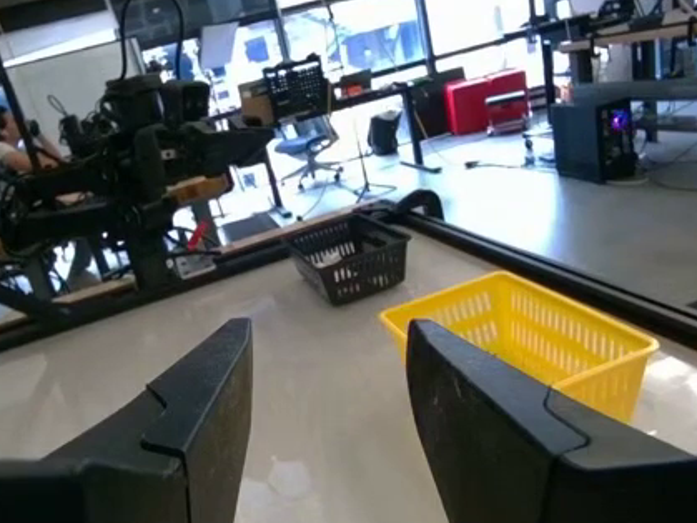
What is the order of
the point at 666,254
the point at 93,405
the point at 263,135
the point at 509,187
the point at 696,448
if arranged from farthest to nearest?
the point at 509,187, the point at 666,254, the point at 263,135, the point at 93,405, the point at 696,448

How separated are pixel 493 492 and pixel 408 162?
13.680 ft

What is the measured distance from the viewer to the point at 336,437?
0.365 meters

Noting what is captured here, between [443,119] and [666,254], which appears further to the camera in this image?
[443,119]

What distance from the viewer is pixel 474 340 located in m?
0.456

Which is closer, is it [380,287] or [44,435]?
[44,435]

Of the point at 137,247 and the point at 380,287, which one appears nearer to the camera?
the point at 380,287

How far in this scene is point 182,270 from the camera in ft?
2.596

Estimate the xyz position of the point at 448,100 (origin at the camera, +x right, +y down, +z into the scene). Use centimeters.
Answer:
(72.5, -119.0, 409.9)

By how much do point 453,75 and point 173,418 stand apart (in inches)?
170.20

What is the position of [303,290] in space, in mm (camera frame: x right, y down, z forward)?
(-56, 35, 653)

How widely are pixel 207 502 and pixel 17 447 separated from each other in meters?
0.494

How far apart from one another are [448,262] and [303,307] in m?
0.181

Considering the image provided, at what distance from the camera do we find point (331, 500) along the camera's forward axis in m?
0.314

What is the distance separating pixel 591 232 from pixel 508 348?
8.054ft

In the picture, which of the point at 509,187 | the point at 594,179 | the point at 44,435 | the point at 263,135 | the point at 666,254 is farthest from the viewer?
the point at 509,187

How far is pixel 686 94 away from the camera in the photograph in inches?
110.38

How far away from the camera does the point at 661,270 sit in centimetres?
220.4

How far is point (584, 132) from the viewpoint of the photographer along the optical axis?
333.2cm

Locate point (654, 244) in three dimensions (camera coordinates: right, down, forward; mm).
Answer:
(1287, -74, 2429)

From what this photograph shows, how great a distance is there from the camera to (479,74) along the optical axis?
4.237m

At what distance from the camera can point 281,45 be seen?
3737 mm

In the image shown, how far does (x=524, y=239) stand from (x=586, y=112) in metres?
1.049
